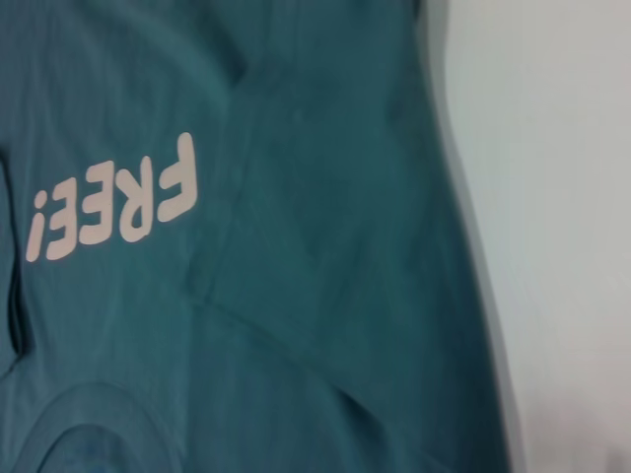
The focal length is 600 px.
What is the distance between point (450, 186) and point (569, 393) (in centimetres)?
8.6

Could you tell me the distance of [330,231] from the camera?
0.265 metres

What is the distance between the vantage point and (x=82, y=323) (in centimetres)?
37.3

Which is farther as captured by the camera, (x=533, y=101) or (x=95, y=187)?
(x=95, y=187)

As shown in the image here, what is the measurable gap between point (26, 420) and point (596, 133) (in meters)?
0.373

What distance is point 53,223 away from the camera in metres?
0.415

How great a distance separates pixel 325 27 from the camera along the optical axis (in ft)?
0.944

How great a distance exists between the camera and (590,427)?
7.72 inches

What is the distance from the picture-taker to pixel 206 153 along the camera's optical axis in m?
0.328

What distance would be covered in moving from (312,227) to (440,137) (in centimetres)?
7.0

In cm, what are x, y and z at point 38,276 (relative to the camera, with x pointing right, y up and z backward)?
(-19.4, -2.5, -41.4)

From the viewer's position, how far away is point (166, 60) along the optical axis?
364mm

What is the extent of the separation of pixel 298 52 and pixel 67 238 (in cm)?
21.0

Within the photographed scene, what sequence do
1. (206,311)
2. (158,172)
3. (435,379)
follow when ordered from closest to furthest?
1. (435,379)
2. (206,311)
3. (158,172)

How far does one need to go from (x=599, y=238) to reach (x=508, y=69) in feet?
0.247

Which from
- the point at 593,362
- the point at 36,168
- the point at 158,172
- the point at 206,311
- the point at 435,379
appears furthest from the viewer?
the point at 36,168

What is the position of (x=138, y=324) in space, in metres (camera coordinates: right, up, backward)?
(-0.104, -0.048, -0.340)

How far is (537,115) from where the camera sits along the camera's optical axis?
0.223 meters

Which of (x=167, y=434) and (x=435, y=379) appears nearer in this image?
(x=435, y=379)

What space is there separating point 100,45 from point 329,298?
10.69 inches

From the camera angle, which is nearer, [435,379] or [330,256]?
[435,379]

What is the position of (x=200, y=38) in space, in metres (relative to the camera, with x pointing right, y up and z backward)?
(-0.069, 0.115, -0.345)

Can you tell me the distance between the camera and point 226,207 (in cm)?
31.0
